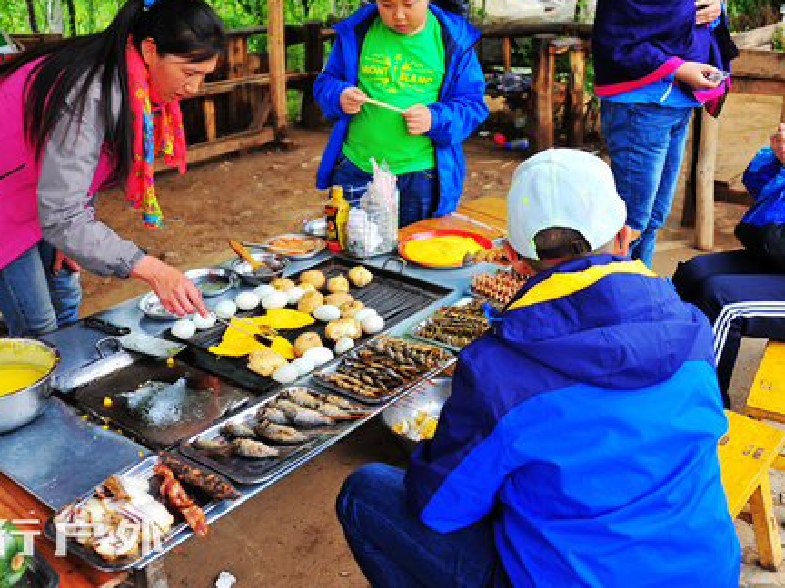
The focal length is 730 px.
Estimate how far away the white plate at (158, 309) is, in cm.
274.0
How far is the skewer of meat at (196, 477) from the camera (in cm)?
181.2
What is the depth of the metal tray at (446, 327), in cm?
266.8
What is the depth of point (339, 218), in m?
3.254
